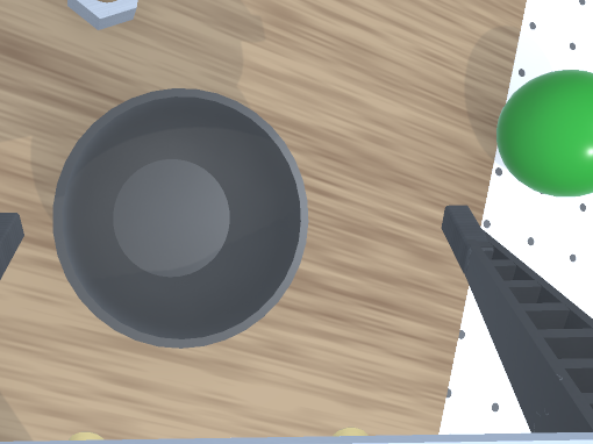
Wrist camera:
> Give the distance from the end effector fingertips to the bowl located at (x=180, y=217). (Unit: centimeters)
8.4 centimeters.
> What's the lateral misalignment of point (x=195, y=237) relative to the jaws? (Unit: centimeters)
Left by 1.6 centimeters.
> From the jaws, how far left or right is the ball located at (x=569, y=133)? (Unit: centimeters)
Right by 13.4 centimeters.
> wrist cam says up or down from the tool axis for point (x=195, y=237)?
Down.
